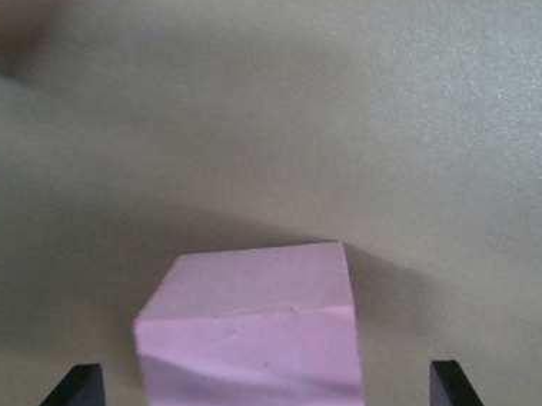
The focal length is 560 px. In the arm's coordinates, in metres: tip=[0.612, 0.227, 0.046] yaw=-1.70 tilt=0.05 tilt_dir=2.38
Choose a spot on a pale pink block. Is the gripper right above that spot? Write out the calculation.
Pale pink block: pixel (255, 386)
Where the gripper would land: (268, 370)
Error right in the picture ≈ -0.003 m
Error up in the picture ≈ 0.000 m
Picture right, in the arm's axes = (cos(yaw), sin(yaw)) = (cos(-1.70), sin(-1.70)) = (-0.129, -0.992)
Picture up, in the arm's axes = (-sin(yaw), cos(yaw)) = (0.992, -0.129)
Move = error right · picture right + error up · picture up = -0.003 · (-0.129, -0.992) + 0.000 · (0.992, -0.129) = (0.000, 0.003) m
New position = tip + move = (0.612, 0.227) + (0.000, 0.003) = (0.612, 0.230) m
Length of the move = √(0.000² + 0.003²) = 0.003 m
Lined up (within 0.02 m)? 0.003 < 0.02, so yes
